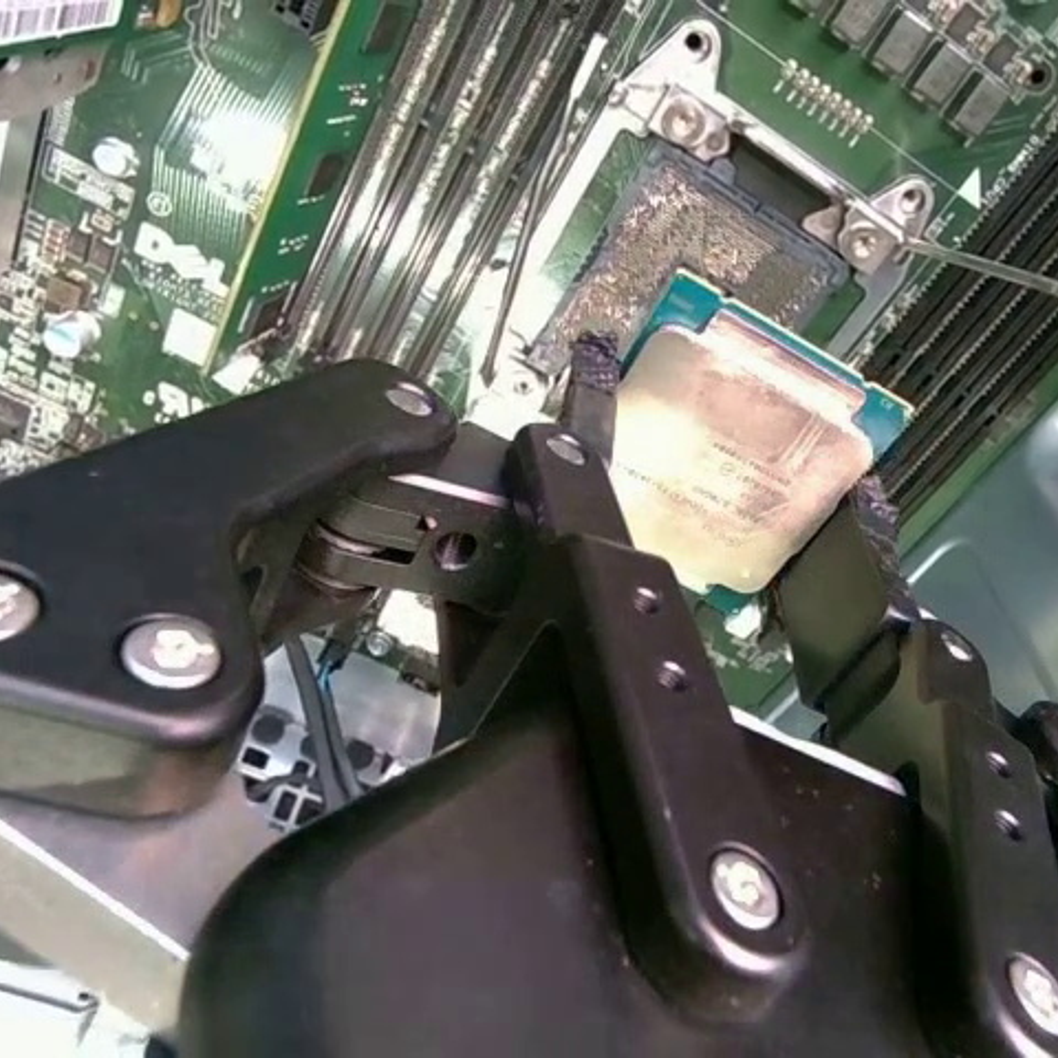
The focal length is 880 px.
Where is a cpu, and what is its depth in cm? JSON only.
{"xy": [741, 452], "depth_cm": 14.2}
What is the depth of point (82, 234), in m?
0.192
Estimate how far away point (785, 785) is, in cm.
8.3
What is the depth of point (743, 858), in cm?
6.4
